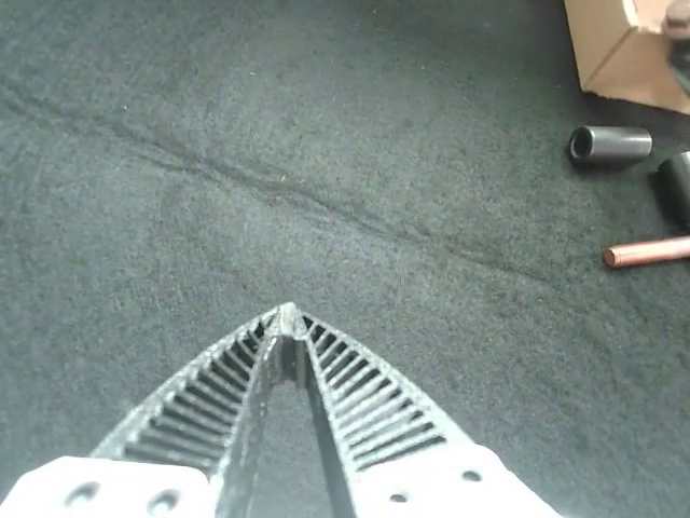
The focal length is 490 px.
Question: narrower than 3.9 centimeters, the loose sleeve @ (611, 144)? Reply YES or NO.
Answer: YES.

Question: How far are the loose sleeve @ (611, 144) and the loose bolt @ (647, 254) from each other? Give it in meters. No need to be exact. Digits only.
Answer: 0.05

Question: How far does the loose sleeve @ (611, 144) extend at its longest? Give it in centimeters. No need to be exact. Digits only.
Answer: 4

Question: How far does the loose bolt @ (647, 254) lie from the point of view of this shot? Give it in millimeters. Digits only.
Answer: 209

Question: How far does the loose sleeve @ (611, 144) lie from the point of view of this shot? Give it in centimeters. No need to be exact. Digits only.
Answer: 22

